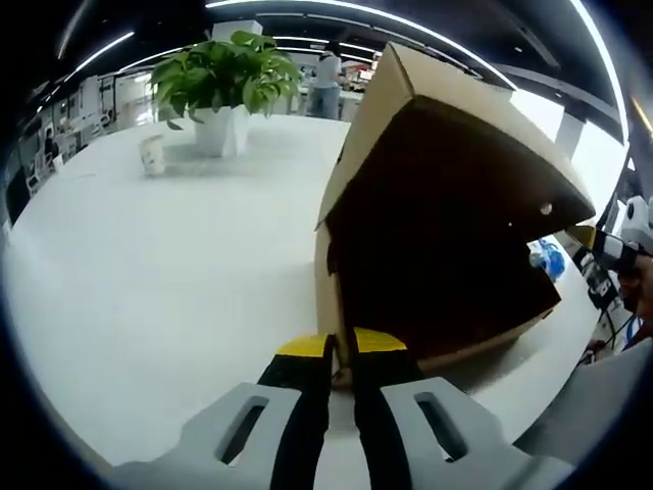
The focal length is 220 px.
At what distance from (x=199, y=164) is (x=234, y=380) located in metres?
0.451

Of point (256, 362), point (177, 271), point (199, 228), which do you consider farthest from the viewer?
point (199, 228)

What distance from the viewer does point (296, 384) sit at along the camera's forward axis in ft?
0.205

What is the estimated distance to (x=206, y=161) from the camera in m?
0.420

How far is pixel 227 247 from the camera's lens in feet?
0.820

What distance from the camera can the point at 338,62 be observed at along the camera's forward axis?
6.475ft

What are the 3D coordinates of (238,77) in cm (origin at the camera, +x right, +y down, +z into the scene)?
(-19.2, -31.6, 30.7)

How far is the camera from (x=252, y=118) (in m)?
0.783

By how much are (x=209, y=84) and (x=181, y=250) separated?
0.323 meters

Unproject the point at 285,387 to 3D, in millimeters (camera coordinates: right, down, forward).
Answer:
(-18, 52, 60)

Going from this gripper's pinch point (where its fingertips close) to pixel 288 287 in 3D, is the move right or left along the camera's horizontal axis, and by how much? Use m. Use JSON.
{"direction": "left", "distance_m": 0.049}

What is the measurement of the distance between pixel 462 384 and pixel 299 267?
9.13 inches

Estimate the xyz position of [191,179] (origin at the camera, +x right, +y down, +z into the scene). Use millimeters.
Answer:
(-291, -118, 355)

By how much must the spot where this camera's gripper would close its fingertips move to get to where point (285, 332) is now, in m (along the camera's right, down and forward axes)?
(-0.045, 0.039, 0.063)

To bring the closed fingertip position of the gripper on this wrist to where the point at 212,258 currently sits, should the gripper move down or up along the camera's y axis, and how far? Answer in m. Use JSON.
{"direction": "up", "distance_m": 0.025}

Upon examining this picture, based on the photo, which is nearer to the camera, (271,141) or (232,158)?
(232,158)

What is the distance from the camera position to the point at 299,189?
382 mm

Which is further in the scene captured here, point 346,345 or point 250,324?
point 250,324

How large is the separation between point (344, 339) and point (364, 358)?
2.4cm

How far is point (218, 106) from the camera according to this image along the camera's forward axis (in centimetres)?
33.3

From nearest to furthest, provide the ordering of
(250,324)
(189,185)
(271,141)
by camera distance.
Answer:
(250,324) < (189,185) < (271,141)

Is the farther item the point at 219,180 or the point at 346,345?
the point at 219,180

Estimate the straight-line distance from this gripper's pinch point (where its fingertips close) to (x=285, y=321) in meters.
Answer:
0.091

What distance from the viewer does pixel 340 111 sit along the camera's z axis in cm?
269.3

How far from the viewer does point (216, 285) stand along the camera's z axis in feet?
0.678

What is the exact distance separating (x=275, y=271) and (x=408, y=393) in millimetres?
208

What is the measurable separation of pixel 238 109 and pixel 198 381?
19.06 inches
